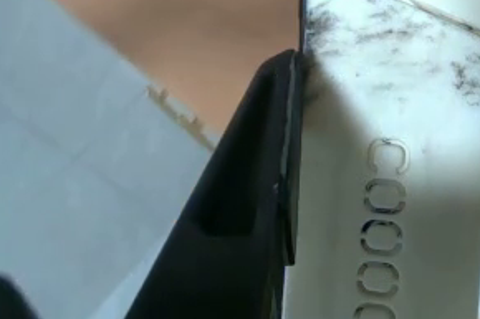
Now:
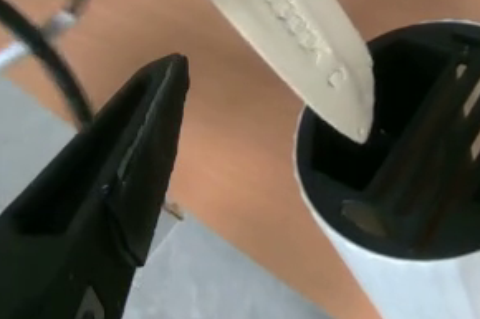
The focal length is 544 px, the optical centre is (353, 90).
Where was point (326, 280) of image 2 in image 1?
hidden
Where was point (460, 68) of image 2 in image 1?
out of view
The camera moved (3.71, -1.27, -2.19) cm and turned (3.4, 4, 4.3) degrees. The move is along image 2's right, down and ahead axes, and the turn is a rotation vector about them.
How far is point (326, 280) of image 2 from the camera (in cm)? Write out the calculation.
Same point in image 1: hidden, so can't triangulate
Depth by eye ≈ 45.3 cm
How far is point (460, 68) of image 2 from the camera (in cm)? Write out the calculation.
Same point in image 1: out of view, so can't triangulate
Depth by eye ≈ 31.1 cm
